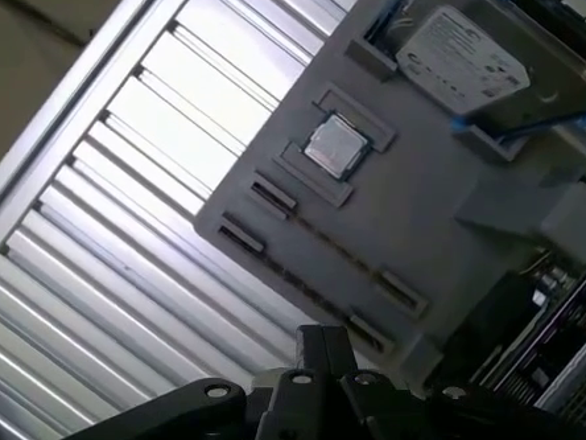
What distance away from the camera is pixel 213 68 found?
35.7 centimetres

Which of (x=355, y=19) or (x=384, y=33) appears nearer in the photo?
(x=384, y=33)

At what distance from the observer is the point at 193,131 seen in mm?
360

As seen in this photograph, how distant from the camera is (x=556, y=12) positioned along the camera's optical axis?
0.686ft

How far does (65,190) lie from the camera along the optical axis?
36.3 cm

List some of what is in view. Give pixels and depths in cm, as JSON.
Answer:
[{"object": "silver blue-railed hard drive", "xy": [482, 56], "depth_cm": 25.5}, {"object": "grey plastic holder", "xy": [390, 221], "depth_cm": 36.1}]

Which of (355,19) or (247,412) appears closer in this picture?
(247,412)

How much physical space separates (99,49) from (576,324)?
0.37 meters

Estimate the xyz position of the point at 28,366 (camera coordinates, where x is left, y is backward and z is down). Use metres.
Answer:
(0.191, -0.373, 0.105)

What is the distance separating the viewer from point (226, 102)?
359 millimetres

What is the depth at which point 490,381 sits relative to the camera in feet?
0.98

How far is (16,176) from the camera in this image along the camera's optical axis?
1.179ft

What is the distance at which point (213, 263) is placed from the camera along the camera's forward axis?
37.0 centimetres

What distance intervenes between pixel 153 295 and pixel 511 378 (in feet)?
0.84

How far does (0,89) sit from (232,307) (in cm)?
97.6

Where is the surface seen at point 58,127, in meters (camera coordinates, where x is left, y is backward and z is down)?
(0.164, -0.359, -0.065)

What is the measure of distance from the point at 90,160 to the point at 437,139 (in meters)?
0.24

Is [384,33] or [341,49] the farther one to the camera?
[341,49]
